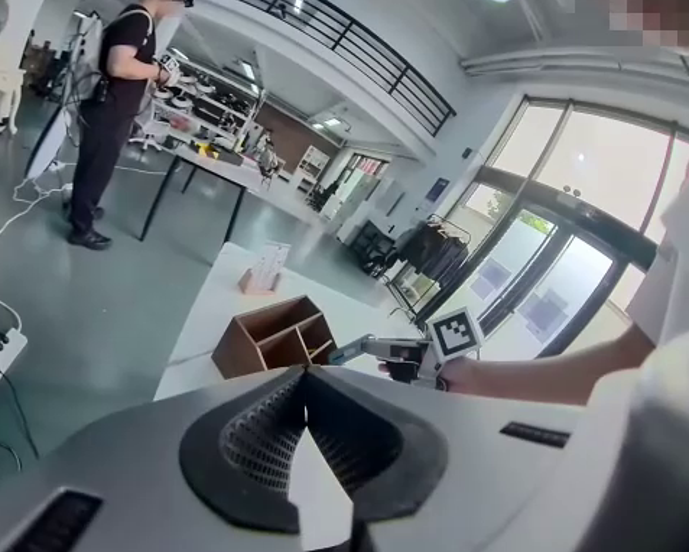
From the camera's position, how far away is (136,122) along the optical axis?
182.6 centimetres

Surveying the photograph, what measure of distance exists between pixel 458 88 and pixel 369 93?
220.7 centimetres

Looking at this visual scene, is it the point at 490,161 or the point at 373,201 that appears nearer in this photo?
the point at 490,161

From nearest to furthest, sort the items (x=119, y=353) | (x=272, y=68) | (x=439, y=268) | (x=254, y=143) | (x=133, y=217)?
(x=119, y=353)
(x=133, y=217)
(x=439, y=268)
(x=272, y=68)
(x=254, y=143)

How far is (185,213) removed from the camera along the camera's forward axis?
182.9cm

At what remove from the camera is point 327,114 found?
458.8 cm

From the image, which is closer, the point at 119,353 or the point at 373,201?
the point at 119,353

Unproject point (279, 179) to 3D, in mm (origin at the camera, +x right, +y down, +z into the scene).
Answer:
(-1640, -2525, 5201)

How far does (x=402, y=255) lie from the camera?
11.495ft

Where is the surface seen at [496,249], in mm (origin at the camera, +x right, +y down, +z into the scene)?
(2154, -341, 2890)

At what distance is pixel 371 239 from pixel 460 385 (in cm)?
401.8

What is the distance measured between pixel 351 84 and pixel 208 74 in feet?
8.01

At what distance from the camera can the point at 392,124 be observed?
3.45 m

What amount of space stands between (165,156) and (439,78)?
5.28 metres

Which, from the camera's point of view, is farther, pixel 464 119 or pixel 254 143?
pixel 254 143

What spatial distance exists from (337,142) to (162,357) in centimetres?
606.4

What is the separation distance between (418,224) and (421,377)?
3451mm

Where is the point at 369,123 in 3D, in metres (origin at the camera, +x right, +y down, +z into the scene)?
(0.672, -3.394, 4.332)

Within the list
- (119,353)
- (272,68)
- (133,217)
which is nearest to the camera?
(119,353)

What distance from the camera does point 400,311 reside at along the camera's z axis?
11.777 feet

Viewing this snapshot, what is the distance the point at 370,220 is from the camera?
14.078ft

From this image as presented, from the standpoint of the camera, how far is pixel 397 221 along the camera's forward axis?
13.707ft

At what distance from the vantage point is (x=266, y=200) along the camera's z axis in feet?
12.98
